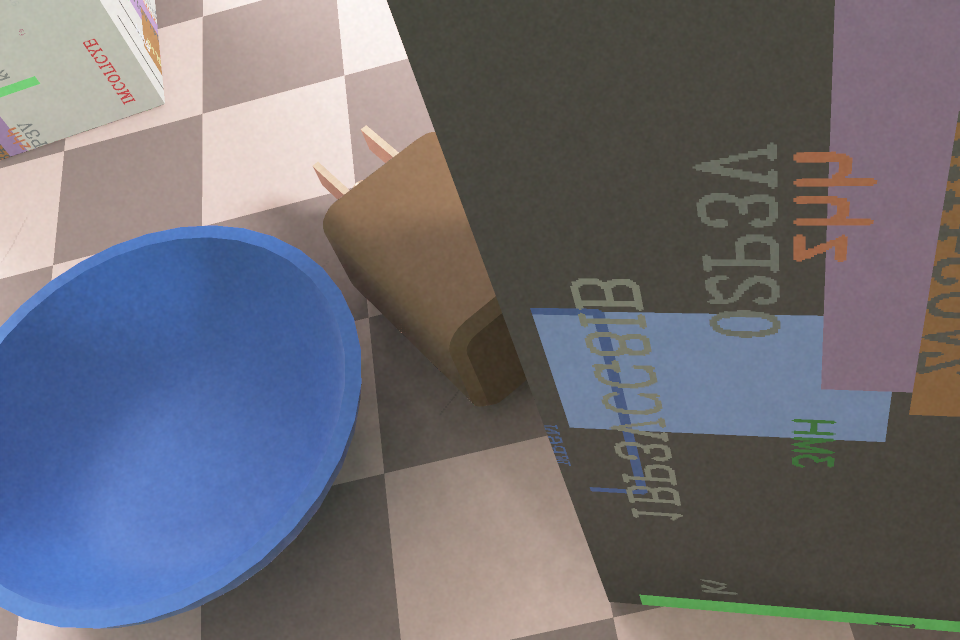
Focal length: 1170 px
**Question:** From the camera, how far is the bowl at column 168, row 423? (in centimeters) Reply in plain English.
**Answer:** From where the picture was taken, the bowl at column 168, row 423 is about 23.3 centimeters away.

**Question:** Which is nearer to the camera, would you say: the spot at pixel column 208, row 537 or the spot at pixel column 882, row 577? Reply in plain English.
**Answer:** Out of the spot at pixel column 208, row 537 and the spot at pixel column 882, row 577, closest to the camera is the spot at pixel column 882, row 577.

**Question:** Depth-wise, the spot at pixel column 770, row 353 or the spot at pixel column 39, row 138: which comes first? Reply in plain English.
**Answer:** When the spot at pixel column 770, row 353 and the spot at pixel column 39, row 138 are compared by distance to the camera, the closer is the spot at pixel column 770, row 353.

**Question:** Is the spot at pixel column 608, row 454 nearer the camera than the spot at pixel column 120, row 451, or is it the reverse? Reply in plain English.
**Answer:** The nearer to the camera, of the spot at pixel column 608, row 454 and the spot at pixel column 120, row 451, is the spot at pixel column 608, row 454.

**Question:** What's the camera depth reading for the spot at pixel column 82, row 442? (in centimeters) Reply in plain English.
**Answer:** The spot at pixel column 82, row 442 appears at a camera distance of 23.4 centimeters.

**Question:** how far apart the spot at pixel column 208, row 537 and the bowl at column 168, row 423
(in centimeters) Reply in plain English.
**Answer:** The Euclidean distance from the spot at pixel column 208, row 537 to the bowl at column 168, row 423 measures 2.8 centimeters.

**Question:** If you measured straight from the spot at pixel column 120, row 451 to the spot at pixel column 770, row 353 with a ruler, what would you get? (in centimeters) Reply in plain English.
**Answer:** The segment joining the spot at pixel column 120, row 451 and the spot at pixel column 770, row 353 has a length of 15.1 centimeters.

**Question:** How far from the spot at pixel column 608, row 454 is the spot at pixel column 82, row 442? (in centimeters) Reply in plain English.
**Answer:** The Euclidean distance from the spot at pixel column 82, row 442 to the spot at pixel column 608, row 454 measures 12.8 centimeters.

